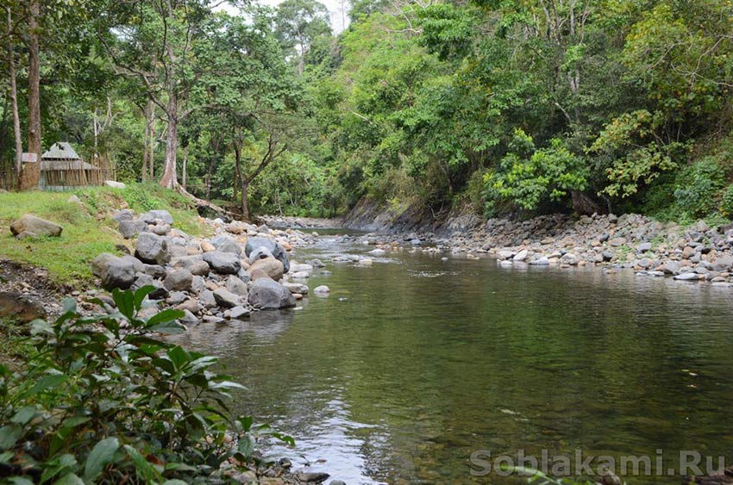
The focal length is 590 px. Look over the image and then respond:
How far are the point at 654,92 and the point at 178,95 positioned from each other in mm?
17580

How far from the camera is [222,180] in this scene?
42781 mm

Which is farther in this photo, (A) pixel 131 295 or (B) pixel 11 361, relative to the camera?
(B) pixel 11 361

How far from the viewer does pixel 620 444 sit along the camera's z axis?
172 inches

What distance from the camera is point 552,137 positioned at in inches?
853

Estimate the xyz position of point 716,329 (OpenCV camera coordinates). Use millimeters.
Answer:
(4796, 1195, 8117)

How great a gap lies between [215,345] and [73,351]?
209 inches

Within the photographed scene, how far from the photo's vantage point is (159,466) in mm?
2041

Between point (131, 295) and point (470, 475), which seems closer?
point (131, 295)

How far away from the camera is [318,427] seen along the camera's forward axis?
4863mm

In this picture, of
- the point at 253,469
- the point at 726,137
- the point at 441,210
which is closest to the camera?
the point at 253,469

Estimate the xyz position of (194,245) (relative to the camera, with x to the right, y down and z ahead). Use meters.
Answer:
(-3.86, 0.08, 13.27)

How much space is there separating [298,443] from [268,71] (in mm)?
21342

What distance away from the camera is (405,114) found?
22891 millimetres

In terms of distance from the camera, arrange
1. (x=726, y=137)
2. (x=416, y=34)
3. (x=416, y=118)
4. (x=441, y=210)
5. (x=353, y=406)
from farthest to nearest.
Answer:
(x=416, y=34) → (x=441, y=210) → (x=416, y=118) → (x=726, y=137) → (x=353, y=406)

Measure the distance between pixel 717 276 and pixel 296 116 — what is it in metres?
19.9

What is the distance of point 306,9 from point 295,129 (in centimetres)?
4779

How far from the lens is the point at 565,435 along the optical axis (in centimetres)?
456

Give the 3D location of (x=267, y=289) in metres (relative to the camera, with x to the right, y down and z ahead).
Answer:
(-1.73, 0.82, 10.40)

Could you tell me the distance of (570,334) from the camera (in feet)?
26.4

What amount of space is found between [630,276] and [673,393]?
9096 mm

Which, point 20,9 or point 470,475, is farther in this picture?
point 20,9

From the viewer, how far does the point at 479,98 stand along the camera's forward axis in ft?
70.2
